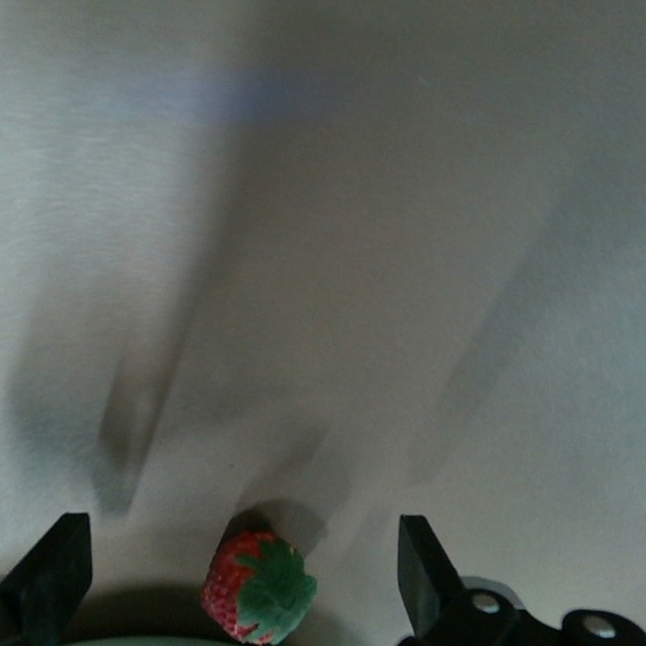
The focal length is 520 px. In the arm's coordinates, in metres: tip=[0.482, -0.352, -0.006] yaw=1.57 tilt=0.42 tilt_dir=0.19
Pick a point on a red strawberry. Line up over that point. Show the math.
Red strawberry: at (257, 588)
Going straight down, the gripper lands at: (246, 526)
Error right in the picture ≈ 0.002 m
Error up in the picture ≈ -0.007 m
Picture right, in the arm's axes = (cos(yaw), sin(yaw)) = (cos(1.57), sin(1.57)) = (0.001, 1.000)
Picture up, in the arm's axes = (-sin(yaw), cos(yaw)) = (-1.000, 0.001)
Move = error right × picture right + error up × picture up = 0.002 × (0.001, 1.000) + (-0.007) × (-1.000, 0.001) = (0.007, 0.002) m
Target = tip + move = (0.482, -0.352) + (0.007, 0.002) = (0.489, -0.350) m
Distance to move = √(0.007² + 0.002²) = 0.007 m
Lined up to begin with (within 0.02 m)? 0.007 < 0.02, so yes
